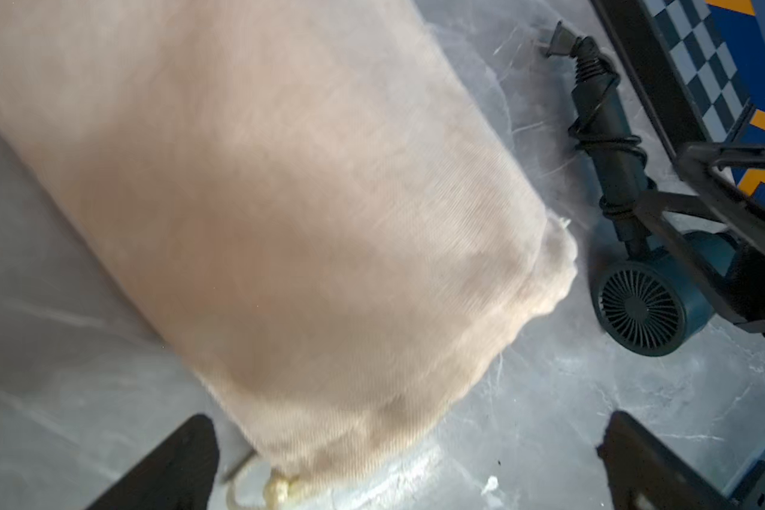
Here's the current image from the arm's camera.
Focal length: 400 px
The axial distance from the jaws to the teal hair dryer seen at x=652, y=303 is 6.4 inches.
The side offset from the fingertips to the teal hair dryer seen at x=652, y=303 works out to 6.7 inches to the right.
